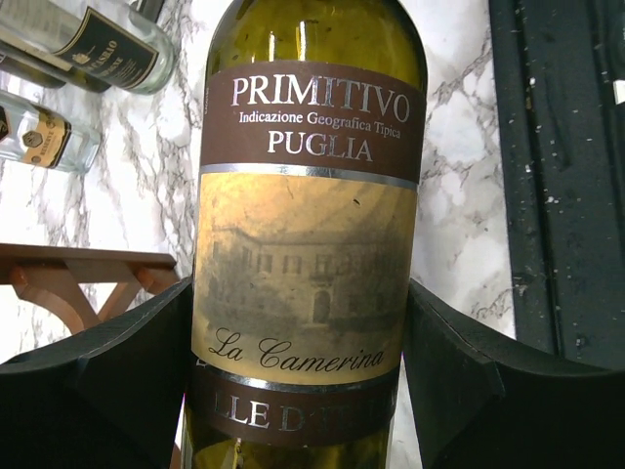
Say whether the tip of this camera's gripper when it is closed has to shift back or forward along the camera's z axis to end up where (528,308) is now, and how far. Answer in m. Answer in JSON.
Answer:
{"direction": "forward", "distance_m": 0.116}

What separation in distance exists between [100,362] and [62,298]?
0.247m

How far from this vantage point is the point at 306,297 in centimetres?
10.0

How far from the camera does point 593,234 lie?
25.2 cm

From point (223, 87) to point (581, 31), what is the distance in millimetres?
284

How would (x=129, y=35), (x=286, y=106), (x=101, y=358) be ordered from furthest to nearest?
(x=129, y=35), (x=286, y=106), (x=101, y=358)

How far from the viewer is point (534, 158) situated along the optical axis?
10.72 inches

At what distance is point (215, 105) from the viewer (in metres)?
0.109

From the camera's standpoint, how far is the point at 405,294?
119mm

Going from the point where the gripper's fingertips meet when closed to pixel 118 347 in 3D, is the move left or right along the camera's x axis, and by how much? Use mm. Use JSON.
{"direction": "left", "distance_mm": 37}

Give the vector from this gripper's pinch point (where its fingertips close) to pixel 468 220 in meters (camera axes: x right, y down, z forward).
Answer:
(0.122, -0.033, 0.138)

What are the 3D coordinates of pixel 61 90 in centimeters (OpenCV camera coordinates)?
(-36.4, -21.3, 54.1)

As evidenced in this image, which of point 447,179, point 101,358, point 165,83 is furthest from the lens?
point 165,83

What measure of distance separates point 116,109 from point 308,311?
49.2 centimetres

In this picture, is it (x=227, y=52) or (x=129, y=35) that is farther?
(x=129, y=35)

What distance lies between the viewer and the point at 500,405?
0.211 feet

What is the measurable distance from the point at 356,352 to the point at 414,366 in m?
0.025

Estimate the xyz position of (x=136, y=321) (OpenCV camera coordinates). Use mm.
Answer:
(-46, 21, 98)

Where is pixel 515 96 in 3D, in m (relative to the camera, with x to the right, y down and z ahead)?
(0.148, -0.106, 0.281)

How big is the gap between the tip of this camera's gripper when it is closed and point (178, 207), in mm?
310

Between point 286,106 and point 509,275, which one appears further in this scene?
point 509,275

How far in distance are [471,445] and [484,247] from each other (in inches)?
8.94

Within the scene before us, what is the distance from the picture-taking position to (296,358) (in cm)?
10.1

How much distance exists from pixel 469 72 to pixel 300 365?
0.927ft

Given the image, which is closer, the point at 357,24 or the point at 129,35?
the point at 357,24

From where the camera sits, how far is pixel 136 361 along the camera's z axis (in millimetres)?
92

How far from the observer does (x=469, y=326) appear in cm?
9.5
